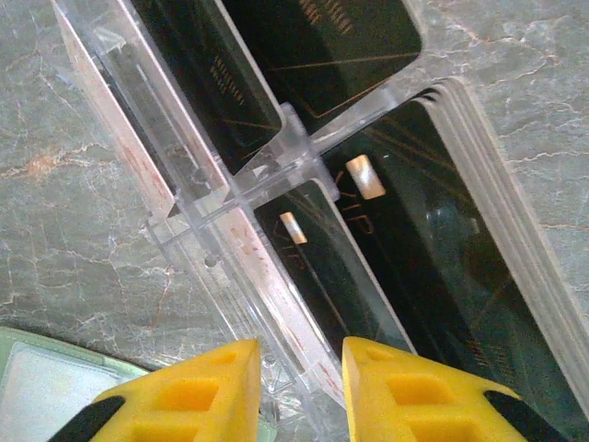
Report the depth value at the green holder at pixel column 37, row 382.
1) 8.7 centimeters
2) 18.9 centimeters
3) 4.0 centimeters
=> 2)
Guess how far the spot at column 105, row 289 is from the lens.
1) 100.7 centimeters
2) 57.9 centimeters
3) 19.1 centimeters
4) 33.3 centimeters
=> 3)
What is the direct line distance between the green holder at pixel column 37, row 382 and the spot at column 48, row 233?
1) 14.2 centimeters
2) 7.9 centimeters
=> 2)
